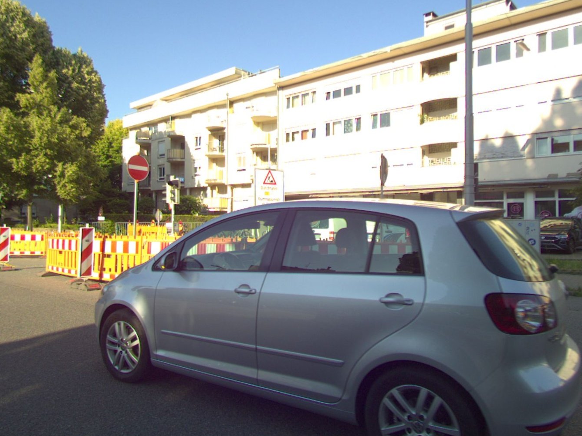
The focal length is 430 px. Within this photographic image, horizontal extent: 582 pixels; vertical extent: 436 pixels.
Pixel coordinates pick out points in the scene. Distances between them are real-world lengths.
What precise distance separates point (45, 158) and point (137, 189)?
895 inches

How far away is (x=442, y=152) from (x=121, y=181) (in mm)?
43275

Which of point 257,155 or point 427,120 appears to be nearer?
point 427,120

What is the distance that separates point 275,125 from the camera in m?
38.3

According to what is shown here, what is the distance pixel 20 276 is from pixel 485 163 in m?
24.2

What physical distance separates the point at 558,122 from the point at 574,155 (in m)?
1.93

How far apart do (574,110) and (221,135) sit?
96.2ft

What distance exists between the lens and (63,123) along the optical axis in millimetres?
29271

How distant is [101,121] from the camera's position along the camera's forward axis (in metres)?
36.1

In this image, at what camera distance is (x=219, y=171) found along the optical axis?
42.9 meters

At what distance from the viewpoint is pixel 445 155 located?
2898cm

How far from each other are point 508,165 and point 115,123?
51543 mm

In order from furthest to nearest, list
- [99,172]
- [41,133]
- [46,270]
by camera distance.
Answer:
[99,172] → [41,133] → [46,270]

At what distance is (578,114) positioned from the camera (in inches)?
913

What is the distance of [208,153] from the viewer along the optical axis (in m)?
42.6

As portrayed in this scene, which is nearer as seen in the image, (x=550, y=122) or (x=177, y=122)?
(x=550, y=122)

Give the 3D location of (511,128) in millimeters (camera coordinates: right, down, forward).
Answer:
(12546, -5006, 25225)

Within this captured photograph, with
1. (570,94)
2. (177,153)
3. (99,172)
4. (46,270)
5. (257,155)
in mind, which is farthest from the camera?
(177,153)

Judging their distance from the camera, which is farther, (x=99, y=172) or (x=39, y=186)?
(x=99, y=172)

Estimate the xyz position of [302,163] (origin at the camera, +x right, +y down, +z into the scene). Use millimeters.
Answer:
(922, -4321, 35025)

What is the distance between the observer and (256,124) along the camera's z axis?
39045 mm

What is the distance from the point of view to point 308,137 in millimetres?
35093

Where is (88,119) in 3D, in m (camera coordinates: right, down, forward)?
(-16.19, -7.67, 33.81)
